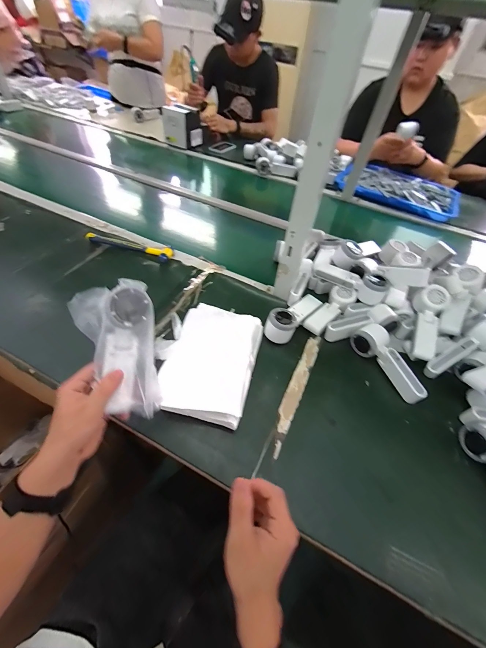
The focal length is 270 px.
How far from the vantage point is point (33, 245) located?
72.8 cm

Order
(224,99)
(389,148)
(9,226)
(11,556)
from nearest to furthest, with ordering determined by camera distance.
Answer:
(11,556) → (9,226) → (389,148) → (224,99)

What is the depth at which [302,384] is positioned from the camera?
1.693ft

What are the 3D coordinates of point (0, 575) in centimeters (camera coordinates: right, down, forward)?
(-28.5, 29.6, 31.5)

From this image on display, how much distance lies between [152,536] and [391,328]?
0.644 m

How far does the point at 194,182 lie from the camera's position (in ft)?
4.782

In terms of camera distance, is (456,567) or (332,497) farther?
(332,497)

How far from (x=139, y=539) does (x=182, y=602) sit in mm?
133

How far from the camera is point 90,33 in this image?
131.2 cm

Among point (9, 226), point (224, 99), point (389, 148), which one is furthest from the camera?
point (224, 99)

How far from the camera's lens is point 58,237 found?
0.758 meters

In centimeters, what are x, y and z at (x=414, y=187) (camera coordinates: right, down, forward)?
(70.2, -55.7, 109.7)

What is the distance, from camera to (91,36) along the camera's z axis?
131.9 centimetres

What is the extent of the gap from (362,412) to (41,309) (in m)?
0.813

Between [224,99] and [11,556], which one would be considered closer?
[11,556]

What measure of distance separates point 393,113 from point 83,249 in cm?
153.0

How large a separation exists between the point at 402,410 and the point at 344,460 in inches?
5.86

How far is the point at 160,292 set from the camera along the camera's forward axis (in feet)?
2.139

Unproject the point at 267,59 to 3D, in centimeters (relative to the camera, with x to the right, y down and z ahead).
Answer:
(11.9, -128.6, 130.4)

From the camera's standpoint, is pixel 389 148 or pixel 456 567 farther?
pixel 389 148

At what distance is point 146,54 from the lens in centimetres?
142.2

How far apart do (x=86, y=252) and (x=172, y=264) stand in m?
0.236

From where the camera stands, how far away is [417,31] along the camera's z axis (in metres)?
0.727
